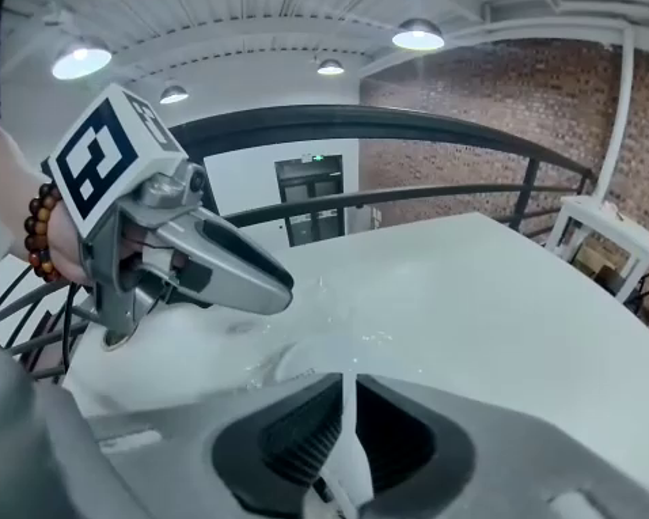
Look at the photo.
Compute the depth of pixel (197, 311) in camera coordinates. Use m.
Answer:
0.231 m
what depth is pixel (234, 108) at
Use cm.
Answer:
396.7 cm
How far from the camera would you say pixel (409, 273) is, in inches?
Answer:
10.1 in
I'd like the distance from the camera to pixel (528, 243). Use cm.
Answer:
28.8 cm
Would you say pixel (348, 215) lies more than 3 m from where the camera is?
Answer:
yes
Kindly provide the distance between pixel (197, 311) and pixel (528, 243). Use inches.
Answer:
22.2 in
